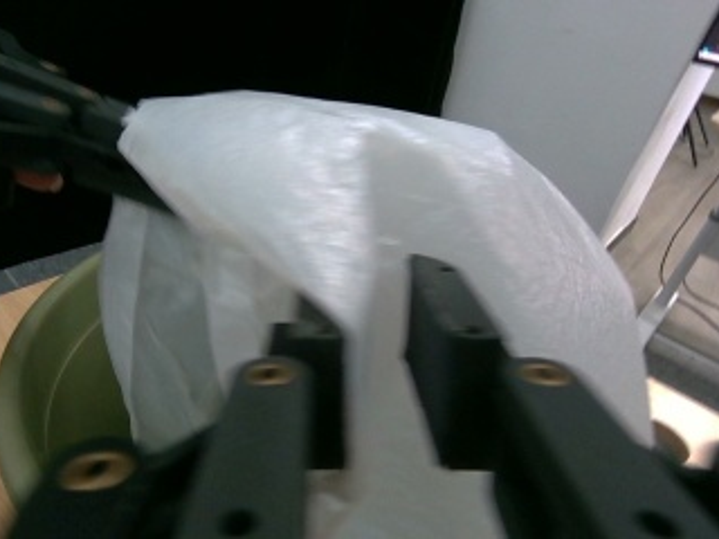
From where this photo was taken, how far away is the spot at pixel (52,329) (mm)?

About 201 millimeters

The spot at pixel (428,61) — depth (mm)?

About 1536 millimeters

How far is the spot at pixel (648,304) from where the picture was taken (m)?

About 1.806 meters

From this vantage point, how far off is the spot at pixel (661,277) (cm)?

About 202.7 centimeters

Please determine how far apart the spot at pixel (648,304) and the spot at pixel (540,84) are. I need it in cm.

About 87.5 centimeters

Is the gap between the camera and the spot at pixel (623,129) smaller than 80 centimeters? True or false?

False

